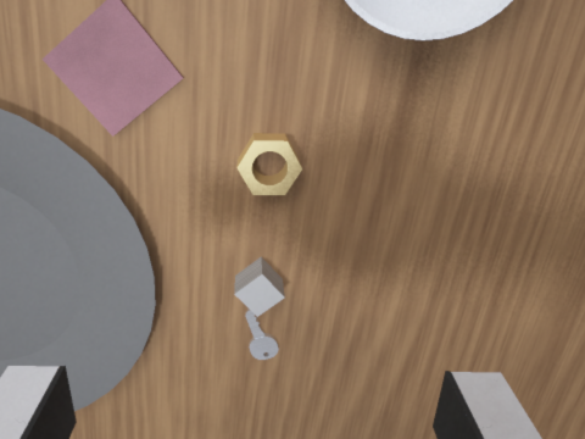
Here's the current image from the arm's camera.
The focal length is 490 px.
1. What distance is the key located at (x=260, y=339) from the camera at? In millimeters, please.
339
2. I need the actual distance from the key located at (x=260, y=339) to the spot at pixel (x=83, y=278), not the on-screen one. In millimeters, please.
125
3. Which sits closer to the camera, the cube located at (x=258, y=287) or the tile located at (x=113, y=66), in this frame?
tile
